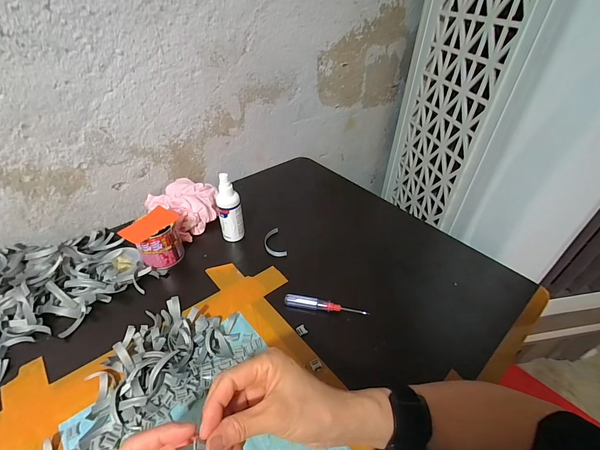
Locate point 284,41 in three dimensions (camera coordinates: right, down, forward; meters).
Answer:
(-0.032, -0.381, 0.615)

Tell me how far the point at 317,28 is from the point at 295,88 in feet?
0.427

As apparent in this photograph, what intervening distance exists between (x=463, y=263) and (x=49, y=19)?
0.726m

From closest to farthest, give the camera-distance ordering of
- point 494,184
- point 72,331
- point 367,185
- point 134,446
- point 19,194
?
point 134,446 → point 72,331 → point 19,194 → point 494,184 → point 367,185

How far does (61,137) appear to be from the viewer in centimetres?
45.0

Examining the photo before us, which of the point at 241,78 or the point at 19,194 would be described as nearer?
the point at 19,194

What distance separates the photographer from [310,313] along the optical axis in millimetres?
431

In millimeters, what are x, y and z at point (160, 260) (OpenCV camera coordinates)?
(-225, 57, 475)

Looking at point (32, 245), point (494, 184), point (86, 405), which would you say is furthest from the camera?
point (494, 184)

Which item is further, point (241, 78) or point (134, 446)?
point (241, 78)

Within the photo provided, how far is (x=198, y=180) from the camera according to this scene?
63.8 cm

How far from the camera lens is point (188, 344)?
14.61 inches

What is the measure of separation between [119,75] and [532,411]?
26.70 inches

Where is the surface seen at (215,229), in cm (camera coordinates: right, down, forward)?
(-16.3, 0.8, 57.0)

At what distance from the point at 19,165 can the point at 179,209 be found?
22.6cm

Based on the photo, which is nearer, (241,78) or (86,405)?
(86,405)

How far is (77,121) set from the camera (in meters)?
0.453

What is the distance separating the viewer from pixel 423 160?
0.788 m

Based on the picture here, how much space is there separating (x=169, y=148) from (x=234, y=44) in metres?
0.229

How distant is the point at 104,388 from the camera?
13.41 inches

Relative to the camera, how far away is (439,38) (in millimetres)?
682

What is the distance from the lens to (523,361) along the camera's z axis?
3.510 ft

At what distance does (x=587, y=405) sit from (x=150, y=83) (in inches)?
60.51
